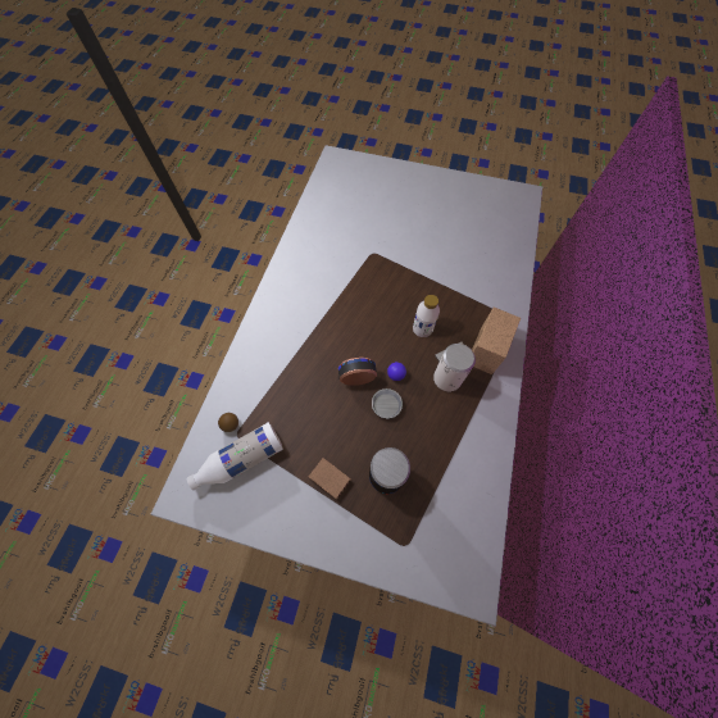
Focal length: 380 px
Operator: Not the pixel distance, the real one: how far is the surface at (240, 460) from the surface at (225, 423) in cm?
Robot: 9.6
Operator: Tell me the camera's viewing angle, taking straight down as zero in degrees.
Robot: 25
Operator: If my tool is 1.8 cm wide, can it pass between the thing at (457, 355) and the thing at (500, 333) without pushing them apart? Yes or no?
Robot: Yes.
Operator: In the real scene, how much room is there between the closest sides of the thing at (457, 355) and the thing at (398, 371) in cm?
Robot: 6.7
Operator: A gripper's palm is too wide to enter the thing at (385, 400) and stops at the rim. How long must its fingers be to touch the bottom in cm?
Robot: 1.5
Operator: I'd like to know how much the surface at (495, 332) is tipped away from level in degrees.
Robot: 0
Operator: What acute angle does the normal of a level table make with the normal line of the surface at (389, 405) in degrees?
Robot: 0
